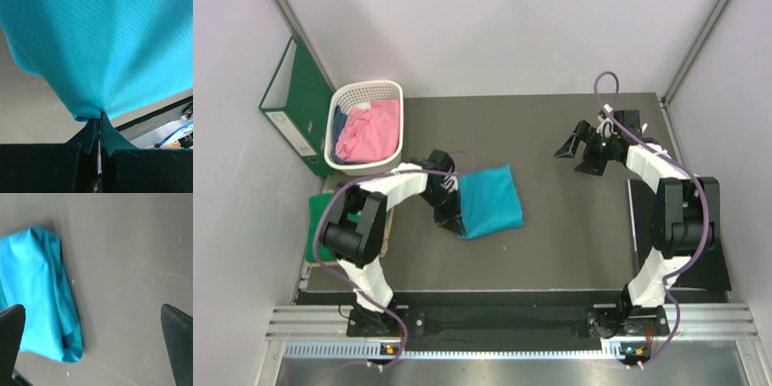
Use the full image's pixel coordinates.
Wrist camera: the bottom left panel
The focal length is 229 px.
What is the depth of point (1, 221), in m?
0.41
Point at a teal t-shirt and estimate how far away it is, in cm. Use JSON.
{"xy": [31, 291], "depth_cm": 32.0}
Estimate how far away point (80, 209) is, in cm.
26.6
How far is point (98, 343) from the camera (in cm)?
31.5
